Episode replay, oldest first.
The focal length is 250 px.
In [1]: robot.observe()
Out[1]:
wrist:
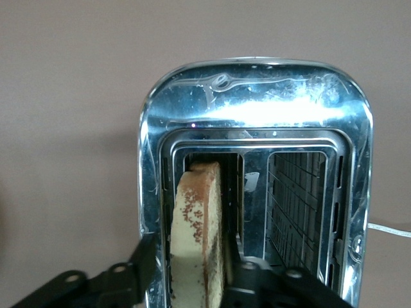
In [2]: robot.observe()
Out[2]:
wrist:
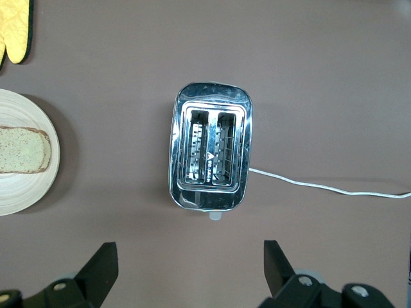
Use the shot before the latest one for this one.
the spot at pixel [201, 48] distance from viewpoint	31.3 centimeters
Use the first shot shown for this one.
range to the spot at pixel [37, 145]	33.2 centimeters
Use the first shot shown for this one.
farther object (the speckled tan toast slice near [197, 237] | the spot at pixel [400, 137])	the spot at pixel [400, 137]
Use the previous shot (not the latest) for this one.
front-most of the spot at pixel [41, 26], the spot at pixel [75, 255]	the spot at pixel [41, 26]
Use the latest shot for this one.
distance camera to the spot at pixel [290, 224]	68.0 centimeters
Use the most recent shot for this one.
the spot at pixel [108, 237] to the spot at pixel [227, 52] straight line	57.4 centimeters
